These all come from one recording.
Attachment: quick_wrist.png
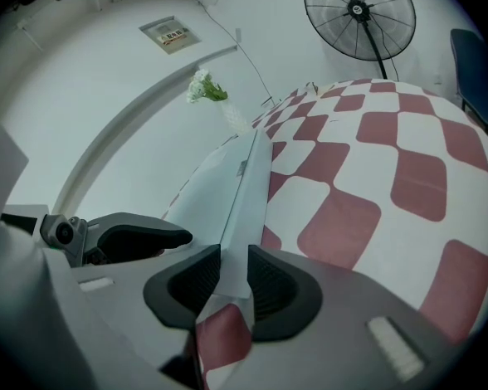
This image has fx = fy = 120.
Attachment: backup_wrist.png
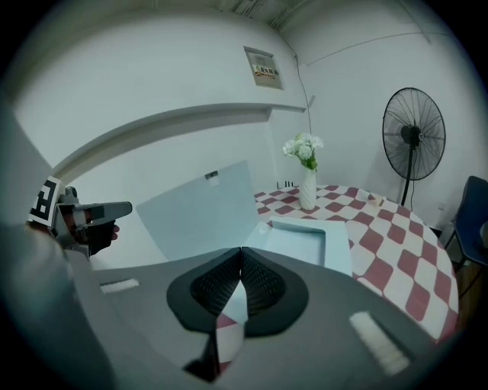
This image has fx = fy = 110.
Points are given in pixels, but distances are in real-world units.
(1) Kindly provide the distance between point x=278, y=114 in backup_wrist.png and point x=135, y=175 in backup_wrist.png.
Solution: roughly 1503 millimetres
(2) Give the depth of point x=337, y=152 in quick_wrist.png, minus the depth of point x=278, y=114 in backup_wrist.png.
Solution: -965 millimetres
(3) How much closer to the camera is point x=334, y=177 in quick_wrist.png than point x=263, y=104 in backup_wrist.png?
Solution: 846 millimetres
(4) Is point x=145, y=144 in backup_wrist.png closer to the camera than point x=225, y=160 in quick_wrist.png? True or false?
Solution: false
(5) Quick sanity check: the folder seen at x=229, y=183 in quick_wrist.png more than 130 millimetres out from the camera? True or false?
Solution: true
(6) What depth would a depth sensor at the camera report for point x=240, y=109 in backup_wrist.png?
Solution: roughly 1018 millimetres
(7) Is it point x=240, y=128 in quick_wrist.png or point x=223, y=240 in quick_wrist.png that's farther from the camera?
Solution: point x=240, y=128 in quick_wrist.png
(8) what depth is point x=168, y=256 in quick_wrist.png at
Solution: roughly 74 millimetres
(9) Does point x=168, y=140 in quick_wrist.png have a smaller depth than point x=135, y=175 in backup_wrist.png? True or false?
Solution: false
